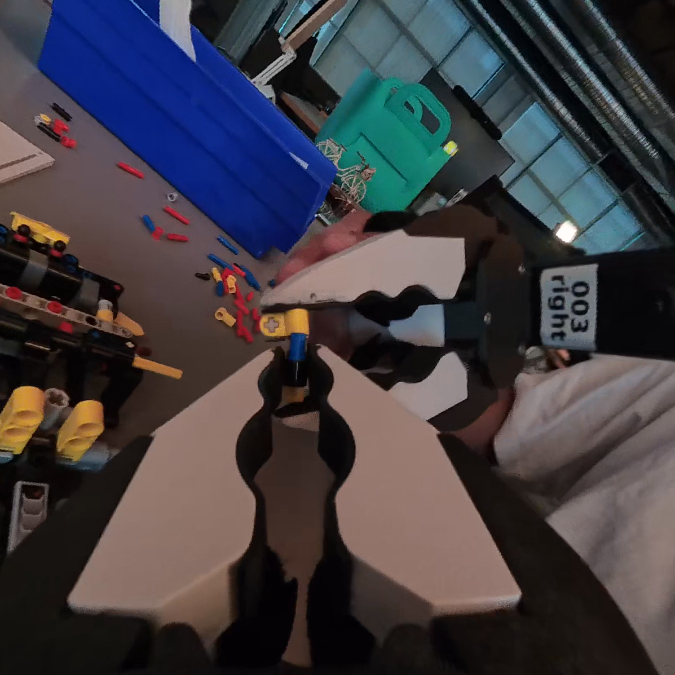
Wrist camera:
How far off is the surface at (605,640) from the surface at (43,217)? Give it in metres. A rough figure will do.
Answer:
0.33 metres.
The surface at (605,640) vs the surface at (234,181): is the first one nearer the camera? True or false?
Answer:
True.
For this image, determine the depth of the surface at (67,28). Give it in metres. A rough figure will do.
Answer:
0.42 metres.
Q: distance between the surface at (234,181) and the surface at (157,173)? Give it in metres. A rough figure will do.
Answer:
0.08 metres.
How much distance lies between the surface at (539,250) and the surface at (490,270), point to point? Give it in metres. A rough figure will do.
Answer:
1.19 metres.
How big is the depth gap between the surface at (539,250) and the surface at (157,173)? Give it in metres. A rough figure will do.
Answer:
0.83 metres.
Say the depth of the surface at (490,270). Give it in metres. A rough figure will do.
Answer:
0.21 metres.
